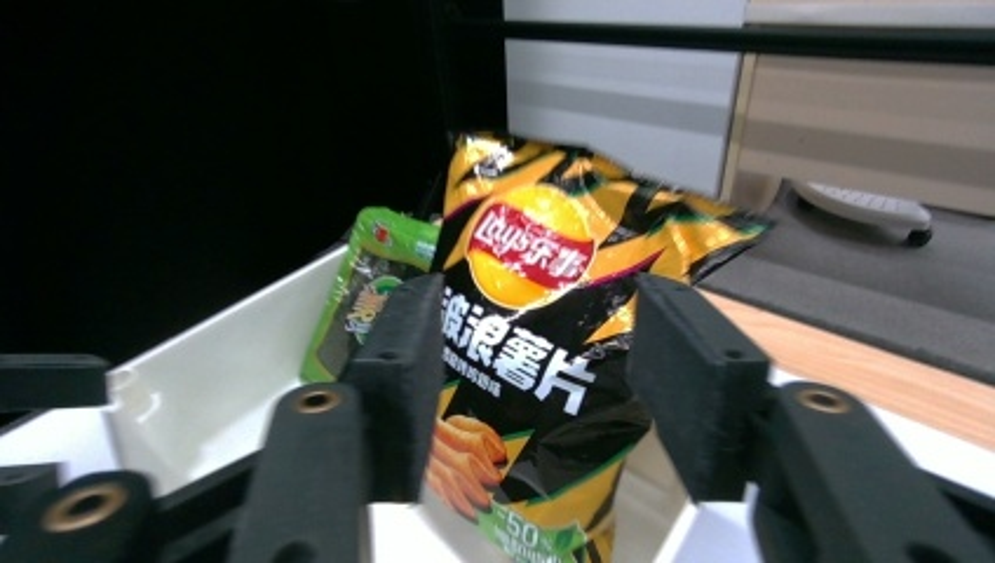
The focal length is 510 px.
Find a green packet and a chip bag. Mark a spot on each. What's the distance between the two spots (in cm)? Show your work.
Green packet: pixel (393, 240), depth: about 34.8 cm
Chip bag: pixel (557, 224), depth: about 22.4 cm
Difference across the image: about 9.7 cm
Depth difference = 34.8 - 22.4 = 12.4 cm
Distance = sqrt(difference across the image^2 + depth difference^2) = sqrt(9.7^2 + 12.4^2) = 15.7 cm
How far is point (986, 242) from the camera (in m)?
1.499
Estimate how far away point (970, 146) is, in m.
1.026
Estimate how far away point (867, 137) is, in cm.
112.4
